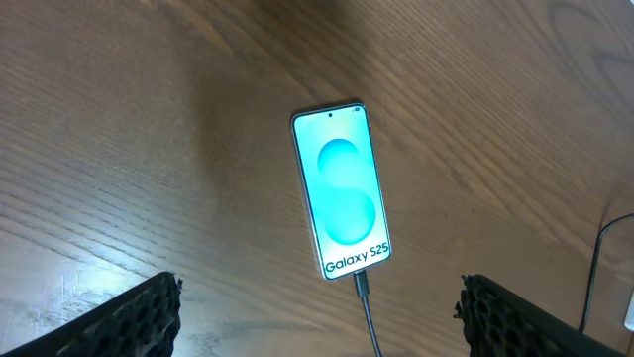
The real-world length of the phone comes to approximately 14.5cm.
